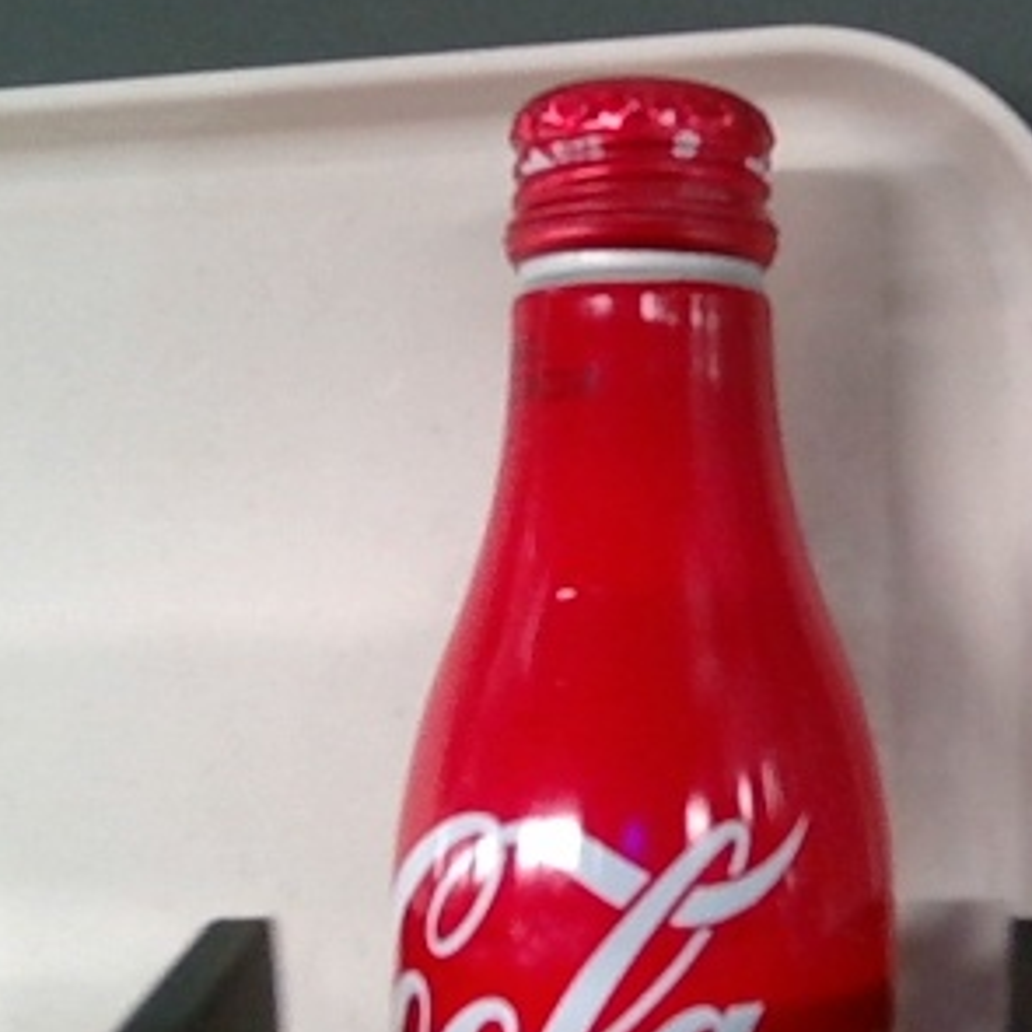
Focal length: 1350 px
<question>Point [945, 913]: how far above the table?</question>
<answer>0.0 centimetres</answer>
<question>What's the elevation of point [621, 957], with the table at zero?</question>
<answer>4.9 centimetres</answer>
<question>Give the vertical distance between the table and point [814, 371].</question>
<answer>0.0 centimetres</answer>
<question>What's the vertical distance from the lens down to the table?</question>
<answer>17.2 centimetres</answer>
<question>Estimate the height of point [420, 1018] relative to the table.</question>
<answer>4.5 centimetres</answer>
